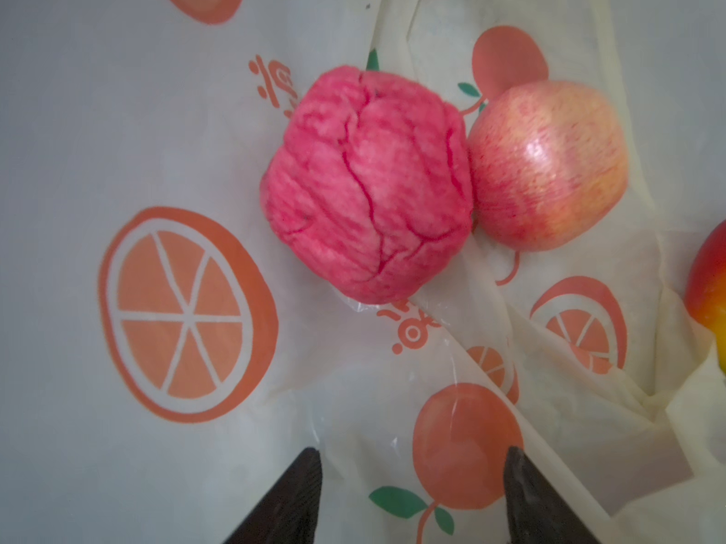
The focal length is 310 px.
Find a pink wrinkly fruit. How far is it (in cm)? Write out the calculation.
Position in the image: (371, 193)
Edge pixels: (283, 137), (468, 235)
Apparent size = √((468 − 283)² + (235 − 137)²) = 209 px
Actual size ≈ 6.8 cm
Distance from the camera = focal length × actual size ÷ apparent size = 310 × 6.8 ÷ 209 = 10.1 cm
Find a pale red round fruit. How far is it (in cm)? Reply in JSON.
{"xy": [550, 165], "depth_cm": 11.4}
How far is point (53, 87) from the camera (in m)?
0.122
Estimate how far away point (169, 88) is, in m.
0.130
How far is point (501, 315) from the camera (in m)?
0.160
